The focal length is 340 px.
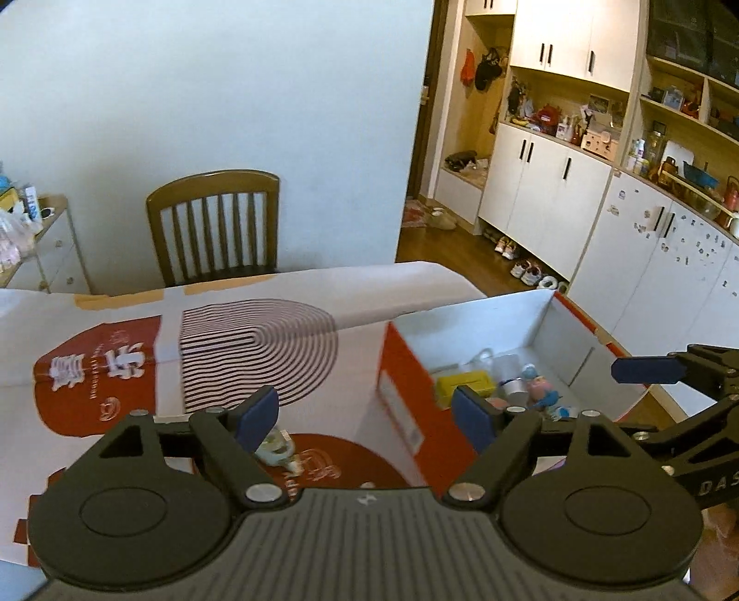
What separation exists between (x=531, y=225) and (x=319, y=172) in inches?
63.57

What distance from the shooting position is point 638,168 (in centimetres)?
137.6

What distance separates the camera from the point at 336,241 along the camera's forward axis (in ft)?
4.441

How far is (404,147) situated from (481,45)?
2153 millimetres

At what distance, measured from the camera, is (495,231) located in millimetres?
2606

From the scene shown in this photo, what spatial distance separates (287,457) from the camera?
12.21 inches

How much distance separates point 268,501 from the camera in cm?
5.6

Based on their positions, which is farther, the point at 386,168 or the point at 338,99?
the point at 386,168

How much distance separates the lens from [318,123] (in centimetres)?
104.2

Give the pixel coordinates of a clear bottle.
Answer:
[483, 358]

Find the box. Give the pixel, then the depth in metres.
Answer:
[407, 411], 0.347 metres

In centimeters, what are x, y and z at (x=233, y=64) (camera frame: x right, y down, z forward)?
(-40.7, -74.5, 80.9)

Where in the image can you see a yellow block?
(464, 378)

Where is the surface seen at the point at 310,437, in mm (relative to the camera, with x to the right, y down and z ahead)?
(-61, 139, 353)

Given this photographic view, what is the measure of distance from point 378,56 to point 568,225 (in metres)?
1.535

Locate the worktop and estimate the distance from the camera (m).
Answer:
(115, 323), 0.441 m

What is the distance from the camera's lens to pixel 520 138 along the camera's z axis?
201.8 cm

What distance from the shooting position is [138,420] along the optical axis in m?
0.081

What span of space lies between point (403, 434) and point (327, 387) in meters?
0.110

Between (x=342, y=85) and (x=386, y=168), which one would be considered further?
(x=386, y=168)

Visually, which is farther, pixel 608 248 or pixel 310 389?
pixel 608 248
